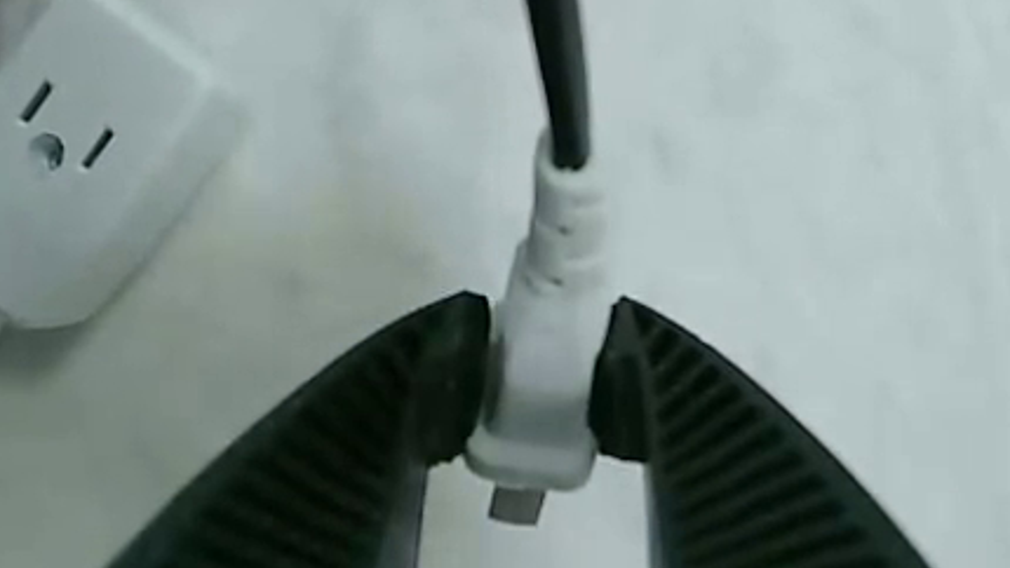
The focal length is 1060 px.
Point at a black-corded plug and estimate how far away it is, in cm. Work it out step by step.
Location: (546, 336)
Endpoints: (496, 321), (601, 344)
Span in the image = sqrt((601 - 496)^2 + (344 - 321)^2) = 107 px
Physical span: about 1.3 cm
Distance = focal length * physical span / span in the image = 1060 * 1.3 / 107 = 12.9 cm
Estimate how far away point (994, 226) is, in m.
0.172
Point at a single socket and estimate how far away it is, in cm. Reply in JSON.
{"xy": [59, 158], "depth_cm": 16.0}
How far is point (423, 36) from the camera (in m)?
0.180
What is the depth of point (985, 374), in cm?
16.9
